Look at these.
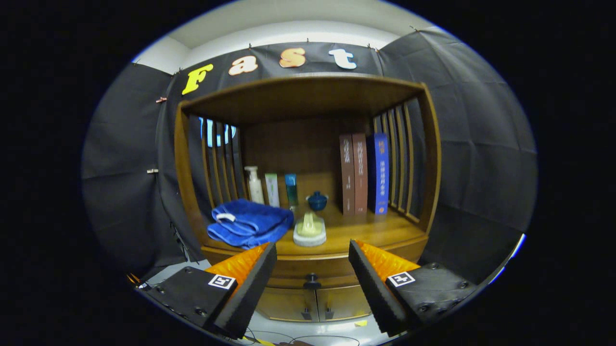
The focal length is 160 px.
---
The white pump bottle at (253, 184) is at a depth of 52.5 cm.
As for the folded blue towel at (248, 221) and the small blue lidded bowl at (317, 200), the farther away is the small blue lidded bowl.
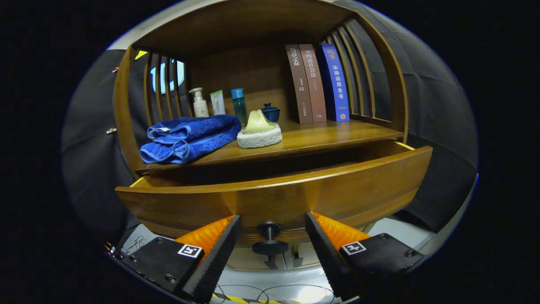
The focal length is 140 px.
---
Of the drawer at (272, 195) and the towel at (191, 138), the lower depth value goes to the drawer.
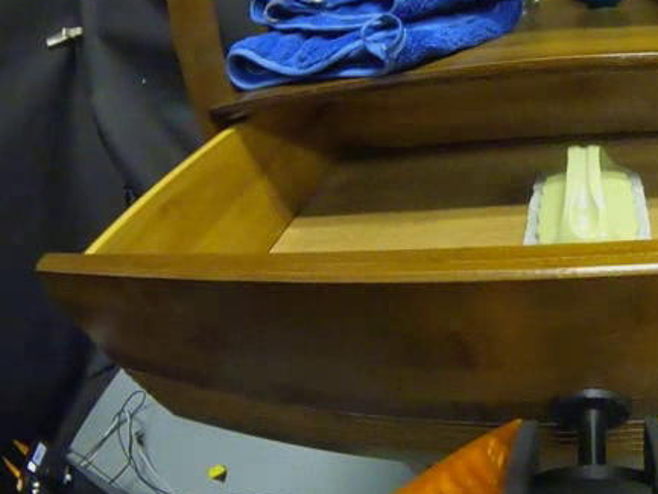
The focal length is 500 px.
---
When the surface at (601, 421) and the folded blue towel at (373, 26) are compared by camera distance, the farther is the folded blue towel at (373, 26).
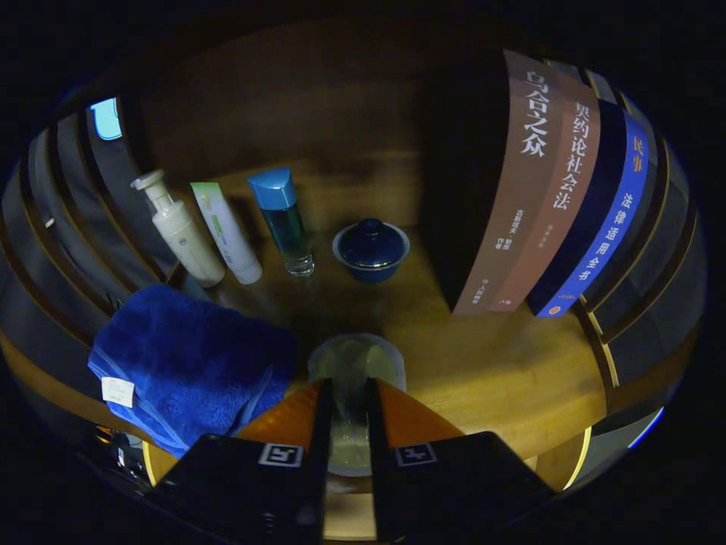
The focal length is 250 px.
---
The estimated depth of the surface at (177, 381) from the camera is 12.8 cm.
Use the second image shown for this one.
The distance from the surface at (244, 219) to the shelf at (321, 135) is 19.2 cm.
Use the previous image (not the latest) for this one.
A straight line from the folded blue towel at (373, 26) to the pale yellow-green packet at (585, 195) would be 18.3 cm long.
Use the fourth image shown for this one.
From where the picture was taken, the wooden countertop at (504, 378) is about 17.8 cm away.
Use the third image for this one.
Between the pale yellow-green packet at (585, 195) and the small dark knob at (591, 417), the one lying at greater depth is the pale yellow-green packet.
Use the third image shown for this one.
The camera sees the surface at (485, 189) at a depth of 35.2 cm.
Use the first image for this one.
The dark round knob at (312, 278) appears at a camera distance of 26.0 cm.
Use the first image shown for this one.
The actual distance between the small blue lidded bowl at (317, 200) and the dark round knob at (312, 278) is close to 28.5 cm.
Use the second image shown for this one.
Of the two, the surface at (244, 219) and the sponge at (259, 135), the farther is the sponge at (259, 135).
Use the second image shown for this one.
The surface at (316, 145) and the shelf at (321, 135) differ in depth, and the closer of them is the surface at (316, 145).
